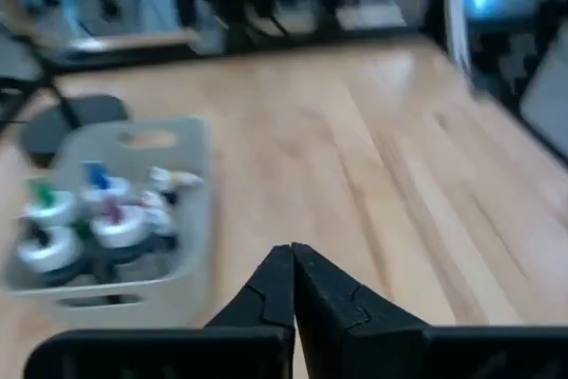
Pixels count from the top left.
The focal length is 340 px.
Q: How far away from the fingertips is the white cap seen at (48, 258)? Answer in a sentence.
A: I'd put it at 181 mm.
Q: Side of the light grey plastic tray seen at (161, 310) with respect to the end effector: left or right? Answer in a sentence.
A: I'd say left.
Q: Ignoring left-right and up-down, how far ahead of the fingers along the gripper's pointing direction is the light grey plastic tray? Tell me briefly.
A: Roughly 107 mm.
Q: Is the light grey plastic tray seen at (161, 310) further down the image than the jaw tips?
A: Yes.
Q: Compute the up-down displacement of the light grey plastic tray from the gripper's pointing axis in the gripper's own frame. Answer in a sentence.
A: Go 109 mm down.
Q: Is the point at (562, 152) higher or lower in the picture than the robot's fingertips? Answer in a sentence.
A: In the picture, the point at (562, 152) appears higher than the robot's fingertips.
